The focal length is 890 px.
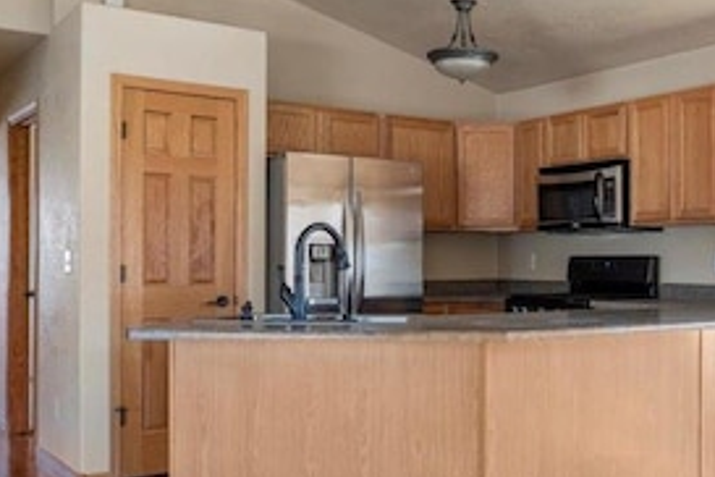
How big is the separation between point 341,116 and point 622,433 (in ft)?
10.4

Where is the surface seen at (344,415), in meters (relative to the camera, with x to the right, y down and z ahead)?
(-0.04, 0.63, 3.17)

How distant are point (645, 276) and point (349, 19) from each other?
259 centimetres

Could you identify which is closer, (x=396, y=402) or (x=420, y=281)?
(x=396, y=402)

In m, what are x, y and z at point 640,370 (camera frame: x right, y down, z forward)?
(1.12, 0.52, 3.37)

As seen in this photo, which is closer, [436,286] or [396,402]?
[396,402]

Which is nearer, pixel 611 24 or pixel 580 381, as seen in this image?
pixel 580 381

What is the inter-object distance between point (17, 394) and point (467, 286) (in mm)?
3134

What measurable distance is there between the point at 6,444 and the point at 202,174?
87.1 inches

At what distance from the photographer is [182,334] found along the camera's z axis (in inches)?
123

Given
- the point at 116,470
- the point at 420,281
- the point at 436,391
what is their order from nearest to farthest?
the point at 436,391 < the point at 116,470 < the point at 420,281

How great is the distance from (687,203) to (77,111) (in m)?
3.25

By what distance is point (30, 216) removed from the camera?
5950mm

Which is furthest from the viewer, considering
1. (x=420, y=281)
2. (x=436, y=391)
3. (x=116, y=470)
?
(x=420, y=281)

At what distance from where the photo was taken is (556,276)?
245 inches

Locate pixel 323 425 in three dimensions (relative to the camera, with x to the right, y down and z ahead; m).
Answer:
(-0.11, 0.67, 3.19)

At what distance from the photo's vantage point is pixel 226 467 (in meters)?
3.27

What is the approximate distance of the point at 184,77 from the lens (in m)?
4.95

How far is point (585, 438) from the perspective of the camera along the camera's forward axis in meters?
3.24

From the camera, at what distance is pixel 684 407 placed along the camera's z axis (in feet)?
11.5

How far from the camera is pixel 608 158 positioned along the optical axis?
525cm

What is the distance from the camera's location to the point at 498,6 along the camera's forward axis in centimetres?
516

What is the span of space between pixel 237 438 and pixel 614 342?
1.44 meters
